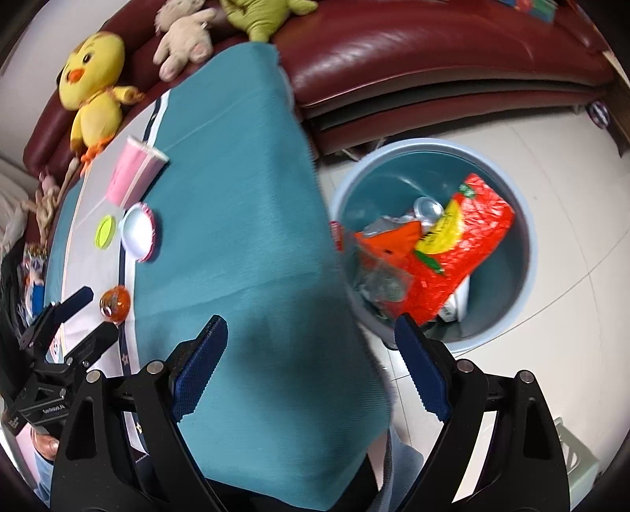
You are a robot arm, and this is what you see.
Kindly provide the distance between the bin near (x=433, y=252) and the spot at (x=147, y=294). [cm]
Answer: 31.8 centimeters.
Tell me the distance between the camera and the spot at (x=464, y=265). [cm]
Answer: 22.4 centimeters.
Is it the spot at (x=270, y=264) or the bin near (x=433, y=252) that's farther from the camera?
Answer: The bin near (x=433, y=252).
